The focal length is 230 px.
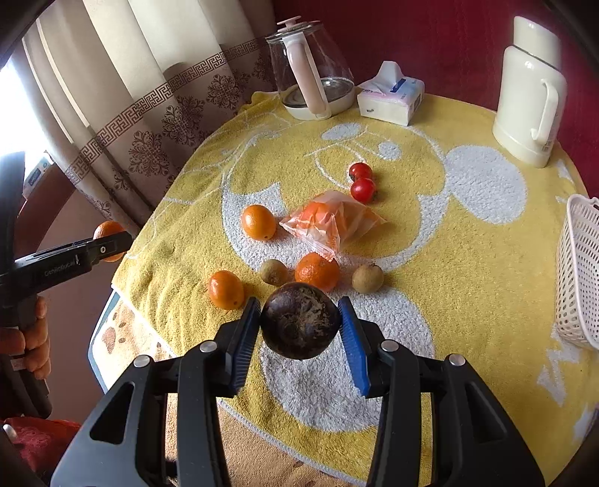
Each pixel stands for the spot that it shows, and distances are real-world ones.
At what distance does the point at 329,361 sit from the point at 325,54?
458 mm

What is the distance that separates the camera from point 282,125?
407 millimetres

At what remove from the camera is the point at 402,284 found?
19.5 cm

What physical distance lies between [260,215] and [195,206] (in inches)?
6.09

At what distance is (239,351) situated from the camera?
76 mm

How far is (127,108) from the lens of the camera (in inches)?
14.11

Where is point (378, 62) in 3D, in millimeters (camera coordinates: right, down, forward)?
(304, -679, 615)

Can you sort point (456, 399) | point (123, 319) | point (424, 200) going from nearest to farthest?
point (456, 399) < point (424, 200) < point (123, 319)

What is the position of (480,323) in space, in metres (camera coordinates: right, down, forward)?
(0.165, 0.070, 0.150)

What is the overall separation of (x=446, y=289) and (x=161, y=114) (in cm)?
72.9

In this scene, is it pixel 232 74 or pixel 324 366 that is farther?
pixel 232 74

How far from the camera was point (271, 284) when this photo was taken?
0.738 ft

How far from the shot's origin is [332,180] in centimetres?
29.0

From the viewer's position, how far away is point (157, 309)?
0.830 ft

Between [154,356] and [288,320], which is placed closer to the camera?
[288,320]

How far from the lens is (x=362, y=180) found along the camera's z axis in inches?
9.64

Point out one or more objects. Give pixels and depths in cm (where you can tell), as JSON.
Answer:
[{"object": "crumpled plastic bag", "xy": [331, 221], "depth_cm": 19.6}, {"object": "cream thermos jug", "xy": [530, 94]}, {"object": "tissue pack", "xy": [391, 98], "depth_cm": 28.9}, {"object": "white perforated basket", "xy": [578, 270]}, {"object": "glass kettle", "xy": [311, 67]}, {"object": "dark purple round fruit", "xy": [300, 320], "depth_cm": 10.3}]

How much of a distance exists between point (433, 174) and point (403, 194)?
57mm
